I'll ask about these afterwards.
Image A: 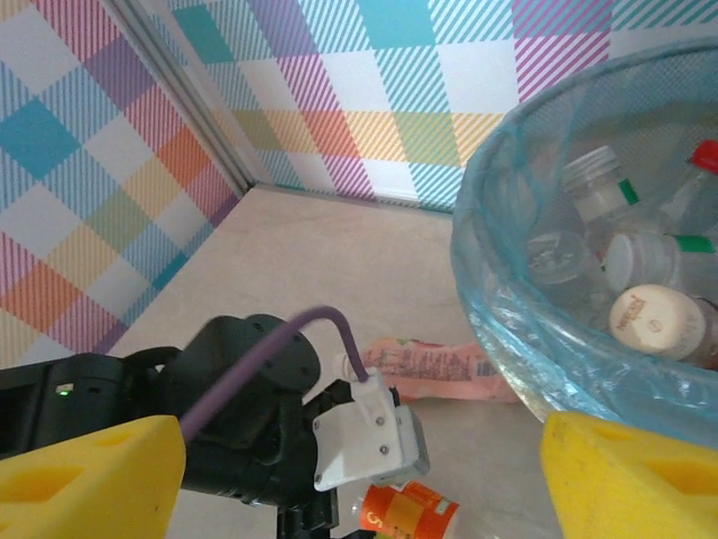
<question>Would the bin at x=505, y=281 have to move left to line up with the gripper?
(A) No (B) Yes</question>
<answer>B</answer>
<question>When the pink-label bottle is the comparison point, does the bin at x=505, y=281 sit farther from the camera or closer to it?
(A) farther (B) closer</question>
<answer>B</answer>
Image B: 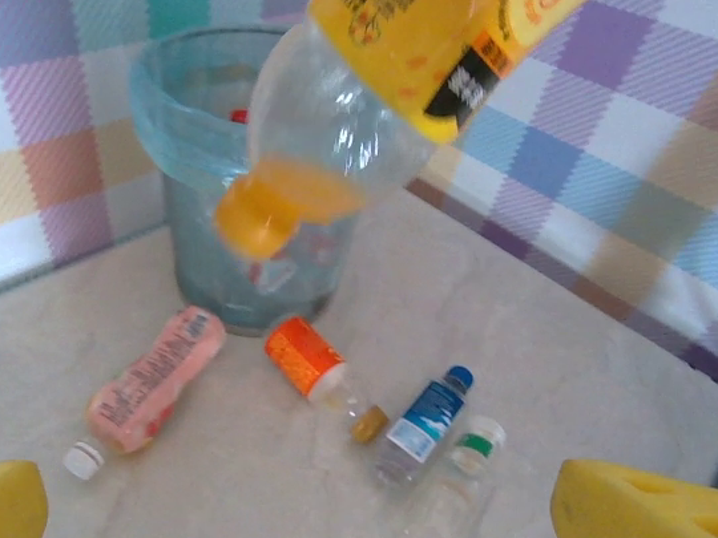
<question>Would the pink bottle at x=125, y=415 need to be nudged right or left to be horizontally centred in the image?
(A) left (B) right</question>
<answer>B</answer>
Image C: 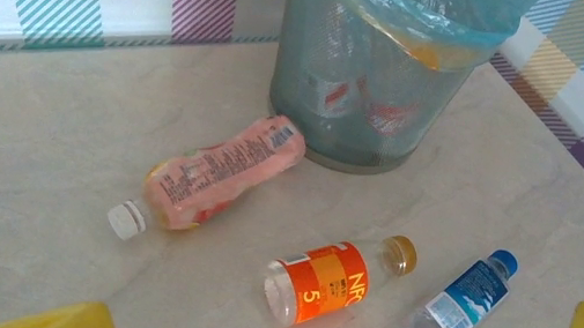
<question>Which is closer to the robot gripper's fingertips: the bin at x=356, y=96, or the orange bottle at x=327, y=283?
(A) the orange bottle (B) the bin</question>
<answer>A</answer>
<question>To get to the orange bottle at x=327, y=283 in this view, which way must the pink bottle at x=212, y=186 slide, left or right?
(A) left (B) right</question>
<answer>B</answer>
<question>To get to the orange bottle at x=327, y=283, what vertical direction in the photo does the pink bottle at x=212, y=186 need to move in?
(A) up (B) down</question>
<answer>B</answer>
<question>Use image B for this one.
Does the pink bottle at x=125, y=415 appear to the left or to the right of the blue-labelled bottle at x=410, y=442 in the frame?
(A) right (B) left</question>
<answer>B</answer>
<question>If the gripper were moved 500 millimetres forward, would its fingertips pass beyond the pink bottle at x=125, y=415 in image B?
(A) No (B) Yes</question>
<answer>B</answer>
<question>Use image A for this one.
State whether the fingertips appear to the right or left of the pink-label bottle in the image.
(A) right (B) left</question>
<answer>B</answer>
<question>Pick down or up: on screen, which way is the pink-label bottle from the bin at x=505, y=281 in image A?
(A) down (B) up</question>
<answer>A</answer>
